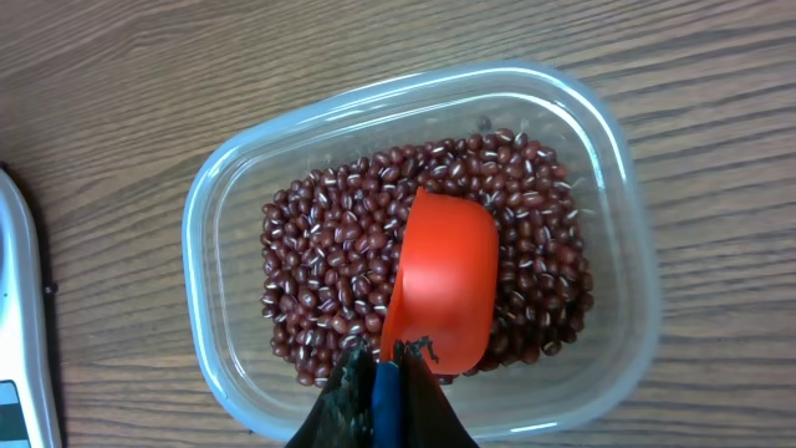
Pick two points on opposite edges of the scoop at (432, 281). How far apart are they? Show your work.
Real size ≈ 3.2 cm
Opposite edges: (396, 273), (493, 295)
Size in pixels = √((493 - 396)² + (295 - 273)²) = 99 px
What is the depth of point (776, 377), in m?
0.161
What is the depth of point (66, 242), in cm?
27.2
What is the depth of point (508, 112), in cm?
14.5
